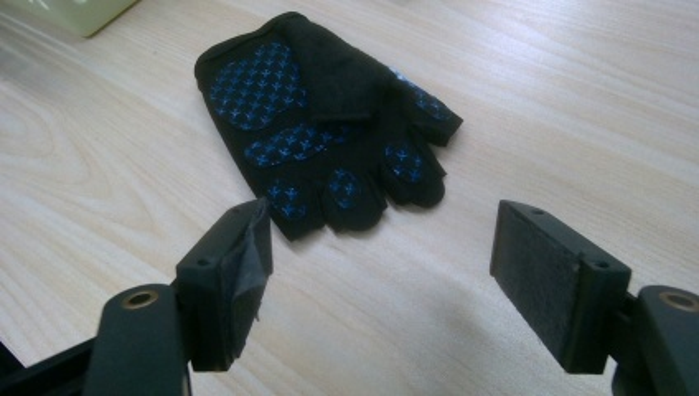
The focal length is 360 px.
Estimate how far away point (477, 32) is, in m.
0.188
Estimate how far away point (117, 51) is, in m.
0.205
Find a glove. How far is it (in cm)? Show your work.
Position in the image: (328, 124)
Endpoints: (237, 165), (412, 84)
Span in pixels = √((412 − 237)² + (165 − 84)²) = 193 px
Actual span ≈ 8.1 cm
Distance = focal length × actual span ÷ span in pixels = 360 × 8.1 ÷ 193 = 15.1 cm
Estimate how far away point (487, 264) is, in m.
0.130
